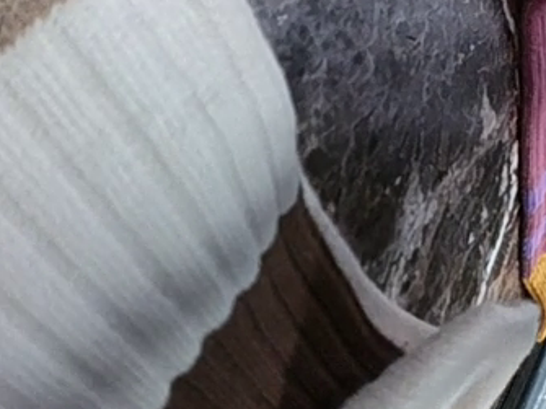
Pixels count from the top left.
How far away from the viewer does pixel [140, 354] sit (millimeters)? Format: JSON
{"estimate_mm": 68}
Depth of pixel [253, 269] from the viewer (millimeters)? Format: JSON
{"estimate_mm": 80}
In terms of distance to the camera, which is greater: pixel [517, 124] or pixel [294, 137]? Format: JSON
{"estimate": "pixel [517, 124]"}
Give the depth of pixel [199, 391] relative to the camera. Report lengths in millimeters. Format: JSON
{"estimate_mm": 74}
